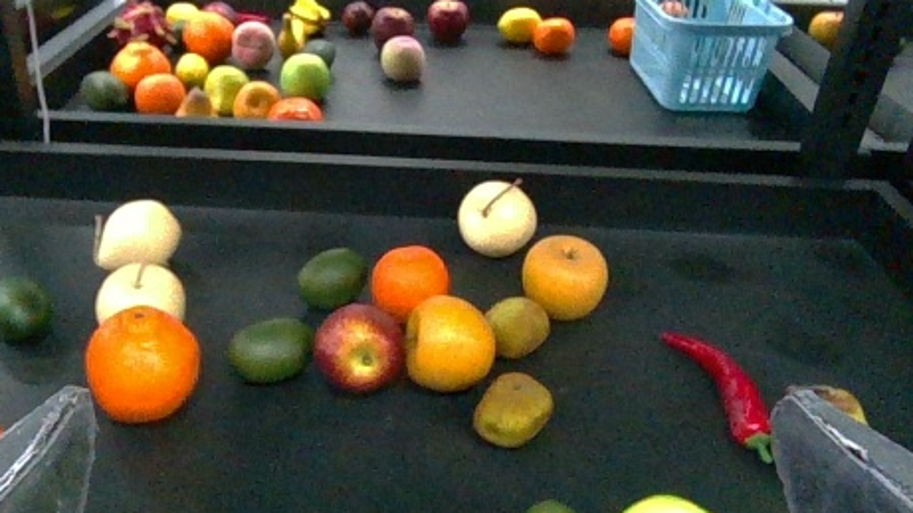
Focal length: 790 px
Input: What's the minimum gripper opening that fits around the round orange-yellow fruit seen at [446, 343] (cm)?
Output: 8.1cm
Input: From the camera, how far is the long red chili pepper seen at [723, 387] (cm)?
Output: 70.3cm
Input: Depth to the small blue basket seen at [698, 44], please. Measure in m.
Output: 1.307m
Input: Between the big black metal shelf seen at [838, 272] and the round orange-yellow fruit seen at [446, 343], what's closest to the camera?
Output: the round orange-yellow fruit
